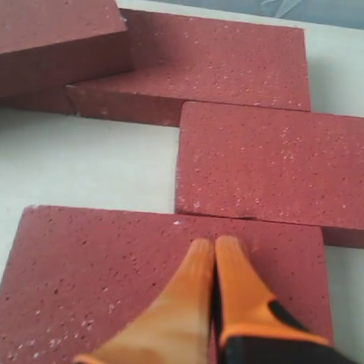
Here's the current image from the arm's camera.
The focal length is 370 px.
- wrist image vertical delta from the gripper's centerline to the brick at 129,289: 10.8 cm down
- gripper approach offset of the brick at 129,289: 12.5 cm
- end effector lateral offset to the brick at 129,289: 6.3 cm left
